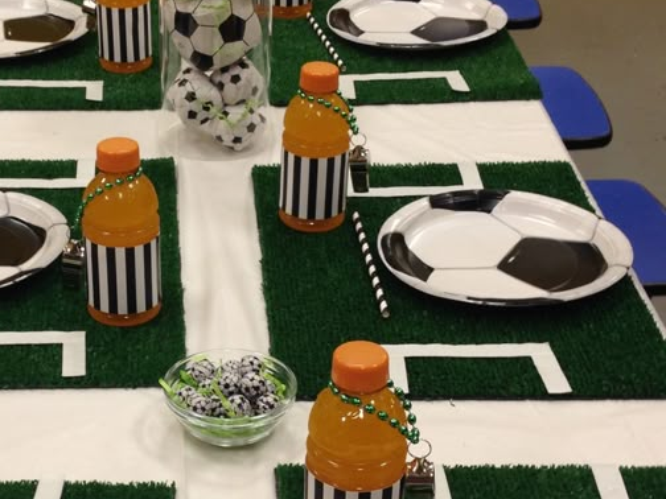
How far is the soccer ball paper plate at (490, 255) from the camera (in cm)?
154.8
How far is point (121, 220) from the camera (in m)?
1.391
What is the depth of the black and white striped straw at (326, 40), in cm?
214.6
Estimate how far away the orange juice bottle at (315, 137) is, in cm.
157.0
